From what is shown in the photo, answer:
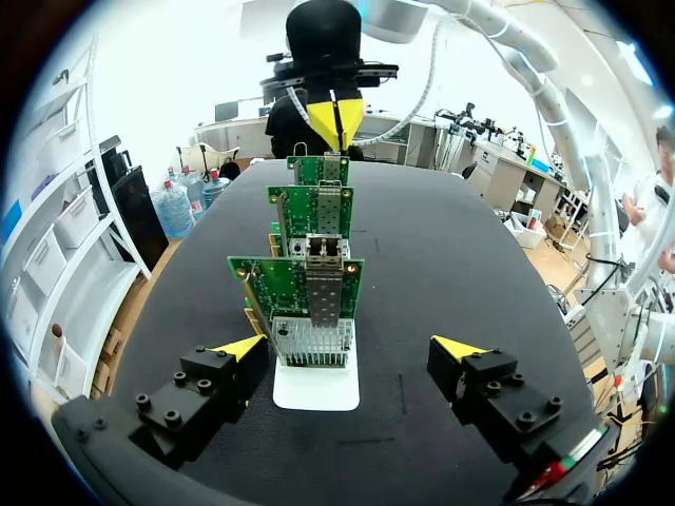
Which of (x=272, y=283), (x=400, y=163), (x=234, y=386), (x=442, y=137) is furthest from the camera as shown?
(x=400, y=163)

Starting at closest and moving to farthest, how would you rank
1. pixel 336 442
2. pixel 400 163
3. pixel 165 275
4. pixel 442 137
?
1. pixel 336 442
2. pixel 165 275
3. pixel 442 137
4. pixel 400 163

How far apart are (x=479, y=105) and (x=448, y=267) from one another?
312.7 cm

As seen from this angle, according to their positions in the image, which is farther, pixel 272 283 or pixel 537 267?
pixel 537 267

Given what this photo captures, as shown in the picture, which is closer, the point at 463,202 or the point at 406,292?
the point at 406,292

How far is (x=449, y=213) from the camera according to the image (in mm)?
452

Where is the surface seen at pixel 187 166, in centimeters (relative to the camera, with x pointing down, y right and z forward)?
(-81.7, -143.2, 146.7)

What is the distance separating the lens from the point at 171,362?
17.0cm

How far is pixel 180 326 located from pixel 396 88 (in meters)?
3.042

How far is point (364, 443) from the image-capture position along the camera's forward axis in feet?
0.476

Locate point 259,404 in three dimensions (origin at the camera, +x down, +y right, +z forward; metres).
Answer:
(0.137, -0.083, 0.163)

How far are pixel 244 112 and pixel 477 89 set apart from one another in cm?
312.4

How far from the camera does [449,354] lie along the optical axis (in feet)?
0.269

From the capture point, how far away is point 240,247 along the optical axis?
32.3 cm

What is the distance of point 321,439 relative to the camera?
5.75 inches

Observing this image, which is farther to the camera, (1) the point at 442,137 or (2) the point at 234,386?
(1) the point at 442,137

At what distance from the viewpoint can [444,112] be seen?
189.9cm

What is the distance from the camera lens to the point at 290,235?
0.179m

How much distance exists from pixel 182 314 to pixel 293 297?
0.708ft

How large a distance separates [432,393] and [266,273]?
0.197 m

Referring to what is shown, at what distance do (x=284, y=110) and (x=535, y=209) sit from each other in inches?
98.70

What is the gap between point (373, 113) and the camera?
2111mm

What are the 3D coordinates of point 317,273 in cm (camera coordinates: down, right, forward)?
(0.6, -1.1, 8.4)
